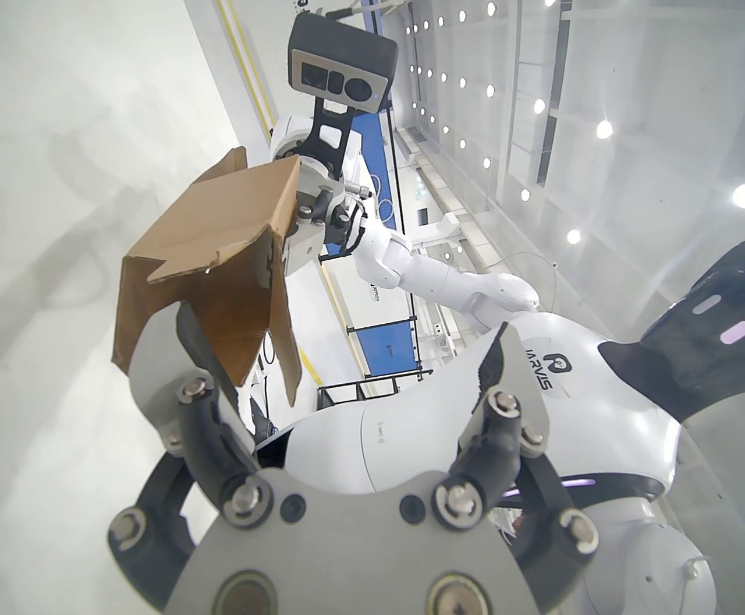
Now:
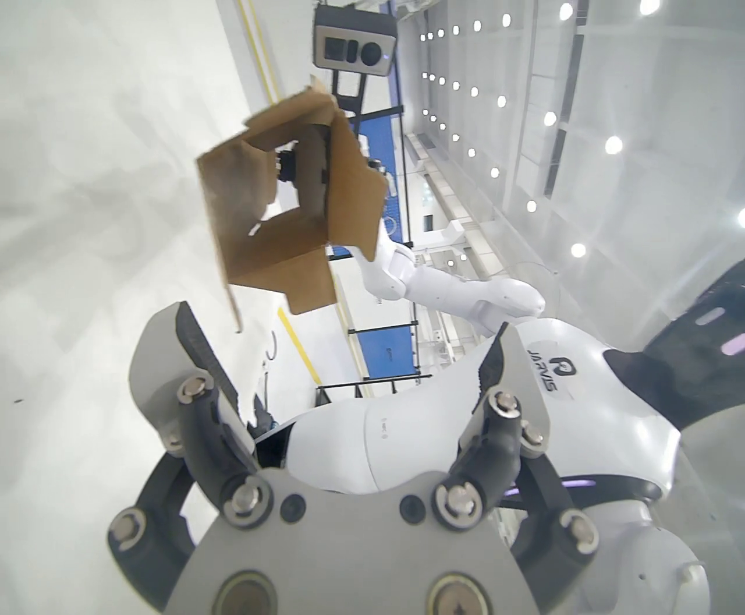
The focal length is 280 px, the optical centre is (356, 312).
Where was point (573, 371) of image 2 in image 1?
[568, 368]
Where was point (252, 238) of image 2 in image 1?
moved
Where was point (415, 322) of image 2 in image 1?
[414, 317]
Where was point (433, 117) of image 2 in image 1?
[422, 111]
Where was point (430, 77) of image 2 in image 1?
[418, 69]
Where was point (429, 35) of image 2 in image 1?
[415, 27]
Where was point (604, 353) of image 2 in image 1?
[599, 346]
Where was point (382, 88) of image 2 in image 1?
hidden
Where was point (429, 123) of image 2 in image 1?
[419, 116]
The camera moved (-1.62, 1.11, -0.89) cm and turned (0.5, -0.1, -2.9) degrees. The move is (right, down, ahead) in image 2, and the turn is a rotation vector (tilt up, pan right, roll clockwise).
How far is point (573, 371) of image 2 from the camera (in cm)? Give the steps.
Same point in image 1: (568, 368)
Lens distortion: too large to triangulate
Depth ≈ 37.5 cm
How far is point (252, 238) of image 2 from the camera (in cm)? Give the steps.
Same point in image 1: it moved, so can't triangulate
Depth ≈ 19.6 cm
